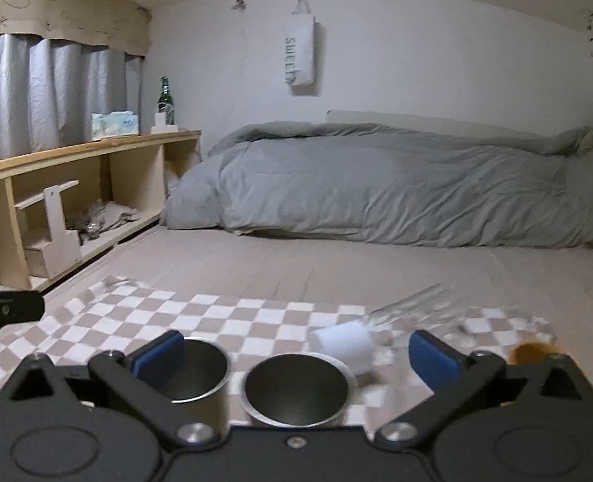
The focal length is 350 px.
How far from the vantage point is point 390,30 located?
1.208 metres

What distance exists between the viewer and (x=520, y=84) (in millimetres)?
1179

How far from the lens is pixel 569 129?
118.5 centimetres

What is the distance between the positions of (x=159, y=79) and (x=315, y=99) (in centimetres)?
73.5

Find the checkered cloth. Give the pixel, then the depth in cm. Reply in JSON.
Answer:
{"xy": [218, 311], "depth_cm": 52.5}

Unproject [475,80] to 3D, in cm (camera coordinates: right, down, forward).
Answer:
(75.7, -68.3, 121.8)

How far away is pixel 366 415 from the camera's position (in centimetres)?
31.9

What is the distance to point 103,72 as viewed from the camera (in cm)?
111.3

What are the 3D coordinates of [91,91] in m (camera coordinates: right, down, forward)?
(-0.807, -0.591, 1.103)

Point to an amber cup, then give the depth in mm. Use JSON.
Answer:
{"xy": [530, 350], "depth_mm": 236}

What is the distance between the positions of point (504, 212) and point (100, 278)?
1213 mm

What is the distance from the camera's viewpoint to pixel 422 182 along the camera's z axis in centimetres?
108.9

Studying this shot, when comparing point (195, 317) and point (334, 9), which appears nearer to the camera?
point (195, 317)

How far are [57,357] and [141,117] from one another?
1.374 m

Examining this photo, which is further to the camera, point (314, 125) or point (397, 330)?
point (314, 125)

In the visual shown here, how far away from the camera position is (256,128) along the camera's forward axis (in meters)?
1.310

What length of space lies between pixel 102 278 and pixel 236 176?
0.552 meters

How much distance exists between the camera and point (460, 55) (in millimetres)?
1194

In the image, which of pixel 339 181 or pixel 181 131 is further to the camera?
pixel 181 131
